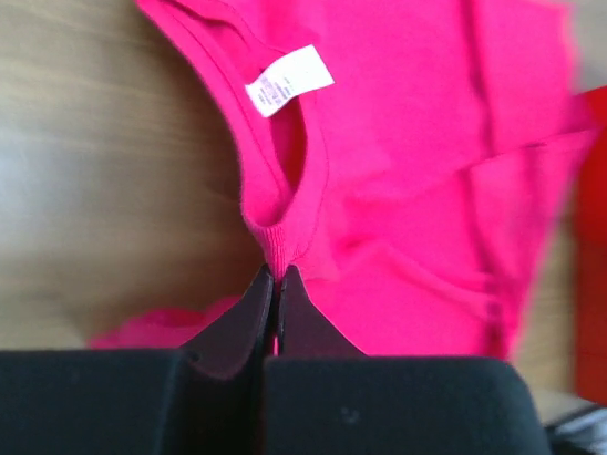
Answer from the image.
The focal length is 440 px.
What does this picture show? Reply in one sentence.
A dark gripper is pinching the edge of a bright pink piece of fabric that has a small white tag.
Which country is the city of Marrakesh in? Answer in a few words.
Morocco
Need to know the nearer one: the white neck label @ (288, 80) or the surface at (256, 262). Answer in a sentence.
Pretty sure it's the white neck label @ (288, 80).
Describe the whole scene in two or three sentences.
A bright pink cloth item, probably a garment, lies crumpled on a brown wooden-looking surface, with a white tag near one edge. Two dark gripper fingers at the bottom hold a fold of the fabric. A blurry red object is at the right side, with something dark in the bottom right corner.
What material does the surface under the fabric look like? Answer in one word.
Wood
